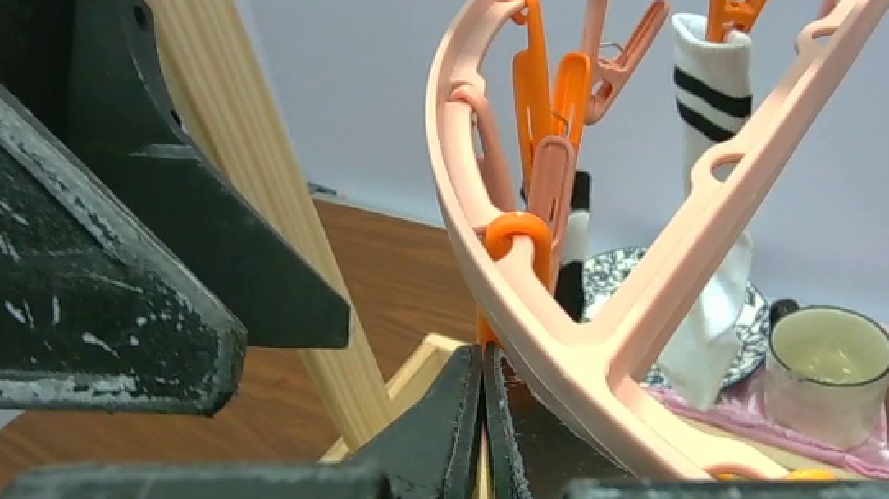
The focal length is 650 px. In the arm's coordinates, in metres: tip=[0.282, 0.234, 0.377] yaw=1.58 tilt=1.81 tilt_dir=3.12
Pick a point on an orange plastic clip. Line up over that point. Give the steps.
Orange plastic clip: pixel (509, 225)
Spot straight below the gripper: (481, 358)
Offset right in the picture ≈ 0.011 m
Offset up in the picture ≈ -0.009 m, after correcting for the viewing angle (in raw pixels, the point is above the landing spot)
Picture right, in the arm's axes = (cos(yaw), sin(yaw)) = (cos(1.58), sin(1.58)) = (-0.009, 1.000)
Picture up, in the arm's axes = (-sin(yaw), cos(yaw)) = (-1.000, -0.009)
Move = offset right × picture right + offset up × picture up = 0.011 × (-0.009, 1.000) + (-0.009) × (-1.000, -0.009) = (0.009, 0.011) m
Target = tip + move = (0.282, 0.234) + (0.009, 0.011) = (0.291, 0.245) m
Length of the move = √(0.009² + 0.011²) = 0.014 m
Lined up before the move (within 0.02 m)? 0.014 < 0.02, so yes
